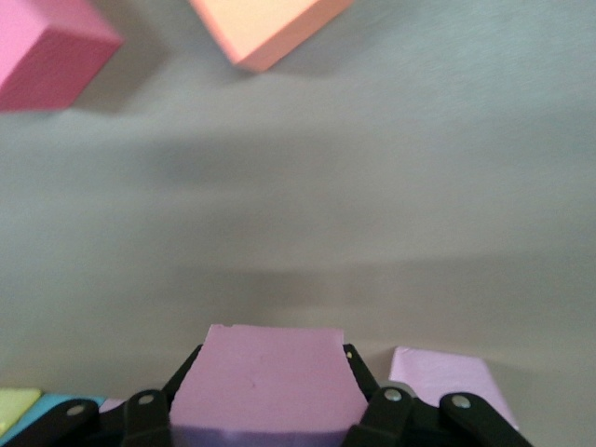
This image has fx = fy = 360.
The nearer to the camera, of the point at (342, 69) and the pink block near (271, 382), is the pink block near (271, 382).
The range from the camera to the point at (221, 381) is 12.5 cm.
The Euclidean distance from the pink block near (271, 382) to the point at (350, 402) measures 2.9 cm.
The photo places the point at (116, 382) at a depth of 30.5 cm.
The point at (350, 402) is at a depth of 11.5 cm.
